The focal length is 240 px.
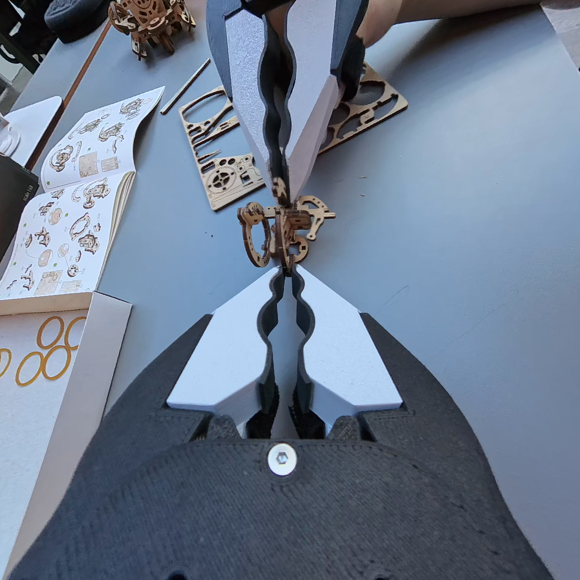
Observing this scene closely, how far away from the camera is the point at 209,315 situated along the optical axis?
0.096 m

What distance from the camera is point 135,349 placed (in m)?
0.184

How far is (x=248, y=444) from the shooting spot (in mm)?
52

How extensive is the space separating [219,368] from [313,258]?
0.113 metres

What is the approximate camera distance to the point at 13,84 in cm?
308.3

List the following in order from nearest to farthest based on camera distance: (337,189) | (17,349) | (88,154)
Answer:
(337,189) → (17,349) → (88,154)

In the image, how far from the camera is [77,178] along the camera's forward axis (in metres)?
0.287

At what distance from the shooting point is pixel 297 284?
0.123 m

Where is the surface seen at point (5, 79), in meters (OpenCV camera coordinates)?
(-3.568, -2.640, 3.053)

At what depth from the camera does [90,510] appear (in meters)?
0.047

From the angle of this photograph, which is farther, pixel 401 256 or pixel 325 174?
pixel 325 174

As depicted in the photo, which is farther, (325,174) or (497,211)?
(325,174)

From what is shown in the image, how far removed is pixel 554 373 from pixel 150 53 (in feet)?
1.907

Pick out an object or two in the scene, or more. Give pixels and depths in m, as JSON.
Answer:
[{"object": "open instruction booklet", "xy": [72, 201], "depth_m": 0.261}, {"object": "thin stick", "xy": [185, 86], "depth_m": 0.299}, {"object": "finished model", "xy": [150, 22], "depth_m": 0.323}, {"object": "grey table", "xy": [439, 251], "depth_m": 0.148}]

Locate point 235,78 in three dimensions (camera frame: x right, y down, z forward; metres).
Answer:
(-0.031, -0.122, 0.140)

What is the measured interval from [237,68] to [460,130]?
157mm

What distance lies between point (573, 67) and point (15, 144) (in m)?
0.649

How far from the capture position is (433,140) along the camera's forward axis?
177mm
